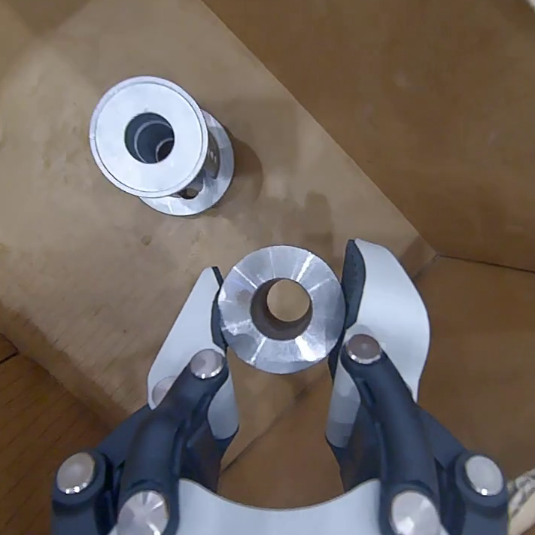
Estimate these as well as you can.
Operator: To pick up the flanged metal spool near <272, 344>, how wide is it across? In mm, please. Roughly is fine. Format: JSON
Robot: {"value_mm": 35}
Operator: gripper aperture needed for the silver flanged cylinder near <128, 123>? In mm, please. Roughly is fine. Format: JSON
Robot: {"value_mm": 45}
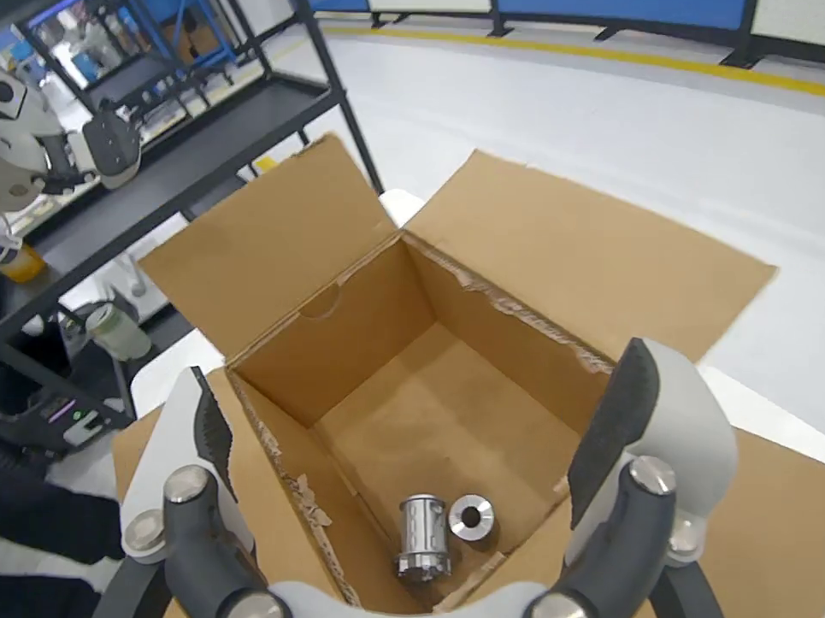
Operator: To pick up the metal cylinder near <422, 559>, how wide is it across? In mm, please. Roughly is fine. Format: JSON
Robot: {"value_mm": 38}
